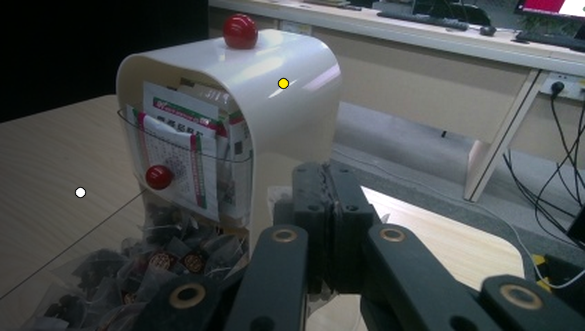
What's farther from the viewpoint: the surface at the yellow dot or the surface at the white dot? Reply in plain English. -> The surface at the white dot, by depth.
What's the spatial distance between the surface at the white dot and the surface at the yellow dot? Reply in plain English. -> Best guess: 33.5 centimetres.
